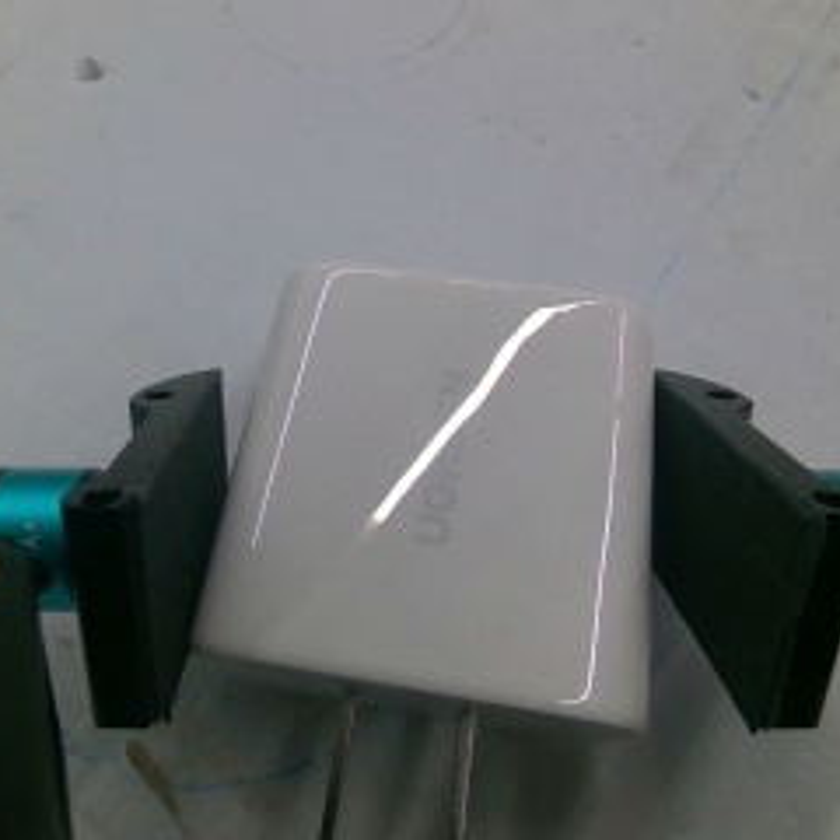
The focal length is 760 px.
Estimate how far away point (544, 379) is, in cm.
8.2
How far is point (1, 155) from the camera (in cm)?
13.9
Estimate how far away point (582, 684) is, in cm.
6.9
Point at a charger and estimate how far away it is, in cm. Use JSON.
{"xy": [428, 582], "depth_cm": 7.4}
